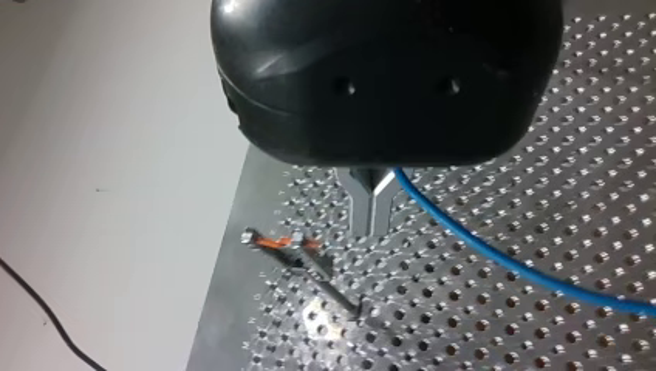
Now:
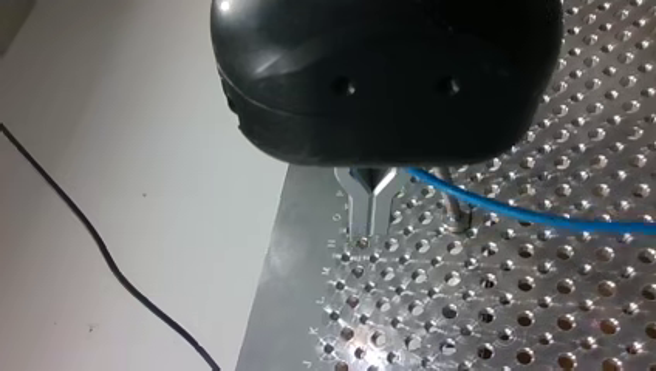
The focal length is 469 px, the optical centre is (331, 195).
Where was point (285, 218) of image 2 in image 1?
[214, 294]
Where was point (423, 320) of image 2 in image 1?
out of view
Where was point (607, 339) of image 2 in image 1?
out of view
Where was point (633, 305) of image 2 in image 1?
out of view
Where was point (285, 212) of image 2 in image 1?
[215, 288]
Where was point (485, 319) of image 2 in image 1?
out of view
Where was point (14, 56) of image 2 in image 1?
out of view
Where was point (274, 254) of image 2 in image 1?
[204, 326]
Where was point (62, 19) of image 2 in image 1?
out of view
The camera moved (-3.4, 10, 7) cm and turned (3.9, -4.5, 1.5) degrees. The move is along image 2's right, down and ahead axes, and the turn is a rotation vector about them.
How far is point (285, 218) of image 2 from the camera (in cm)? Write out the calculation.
Match in image 1: (214, 294)
Lens distortion: small
With the camera's turn undone = (214, 294) rotated by (-3.9, 4.5, -1.5) degrees = (254, 329)
Disparity in y = 329 - 218 = 111 px
Pixels from centre = 329 - 195 = 134 px
Depth = (focal length · move down - pixels from centre · move ahead) / disparity = (469 · 10 - 134 · 7) / 111 = (4690 - 938) / 111 = 3752 / 111 = 33.8 cm
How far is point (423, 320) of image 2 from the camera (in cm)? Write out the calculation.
Match in image 1: out of view, so can't triangulate
Depth by eye ≈ 27.7 cm
